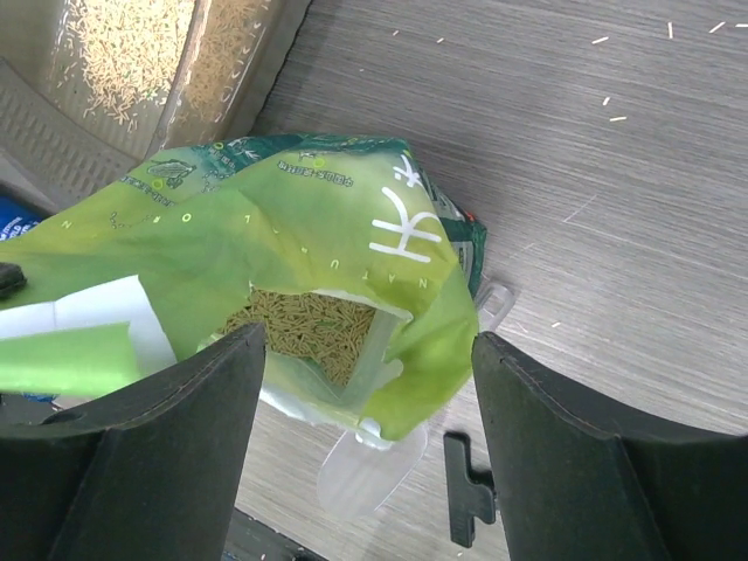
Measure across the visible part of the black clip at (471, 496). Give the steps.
Physical size ≈ 9.0 cm
Edge pixels: (467, 434), (474, 536)
Apparent size = sqrt((474 - 467)^2 + (536 - 434)^2) = 102 px
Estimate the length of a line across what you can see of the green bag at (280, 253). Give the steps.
Physical size ≈ 17.9 cm
Edge pixels: (103, 189), (476, 324)
Apparent size = sqrt((476 - 103)^2 + (324 - 189)^2) = 397 px
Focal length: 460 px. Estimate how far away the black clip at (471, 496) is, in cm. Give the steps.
Distance = focal length * physical size / apparent size = 460 * 9.0 / 102 = 40.6 cm
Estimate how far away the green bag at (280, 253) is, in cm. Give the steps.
Distance = focal length * physical size / apparent size = 460 * 17.9 / 397 = 20.7 cm
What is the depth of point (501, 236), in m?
0.341
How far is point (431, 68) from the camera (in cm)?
33.4
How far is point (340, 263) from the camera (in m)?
0.183
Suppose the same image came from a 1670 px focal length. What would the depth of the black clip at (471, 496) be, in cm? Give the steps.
Distance = focal length * physical size / apparent size = 1670 * 9.0 / 102 = 147.4 cm
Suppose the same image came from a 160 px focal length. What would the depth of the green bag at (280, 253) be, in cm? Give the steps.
Distance = focal length * physical size / apparent size = 160 * 17.9 / 397 = 7.2 cm
